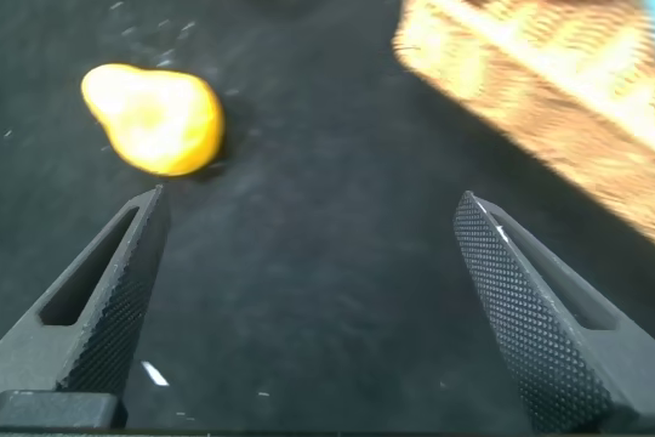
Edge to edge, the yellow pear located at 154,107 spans 3.2 inches.
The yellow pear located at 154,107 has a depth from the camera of 9.7 inches.
